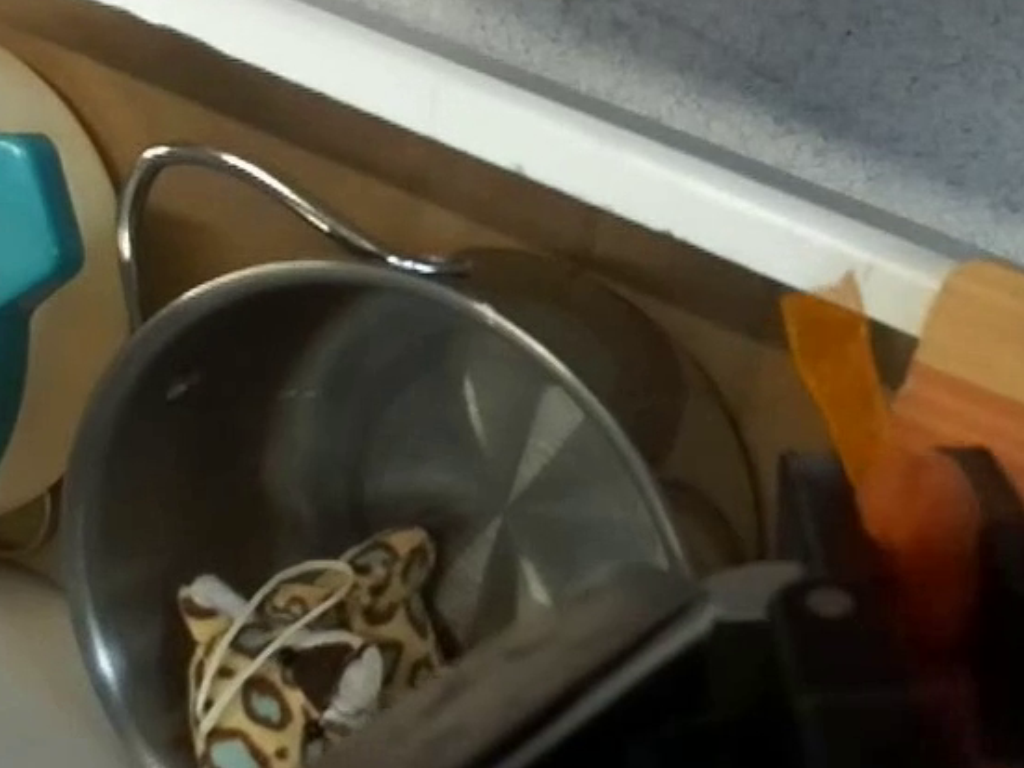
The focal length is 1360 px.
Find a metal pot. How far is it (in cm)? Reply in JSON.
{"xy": [446, 393], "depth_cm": 30.9}
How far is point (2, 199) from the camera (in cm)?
27.7
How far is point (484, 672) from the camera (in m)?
0.117
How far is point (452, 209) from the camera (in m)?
0.291
